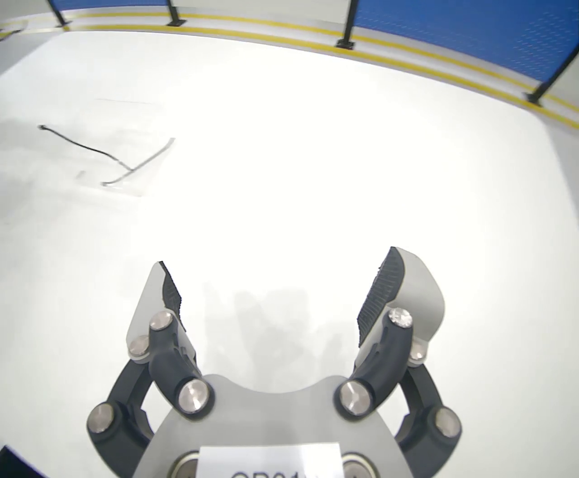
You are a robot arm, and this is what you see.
What's the camera's distance to point (417, 137)? Tell me briefly.
Answer: It's roughly 11.6 inches from the lens.
Checking: how far is point (203, 45) from my camera right now? Tell me briefly.
Answer: It's 15.4 inches away.
Who's farther from the camera here, point (102, 294) or point (61, 95)? Tell me briefly.
Answer: That would be point (61, 95).
how far away is point (340, 225) from the camera in this shot
Tell me briefly.
Answer: That's 9.0 inches.
Estimate the real-world distance between point (53, 335) and point (102, 294). Tell me briefly.
Answer: They're about 1.8 inches apart.
quick check: point (53, 335) or point (326, 116) closer to cam? Tell me briefly.
Answer: That would be point (53, 335).
need distance point (340, 225) to point (61, 95)
Tell me briefly.
Answer: That's roughly 19.5 inches.
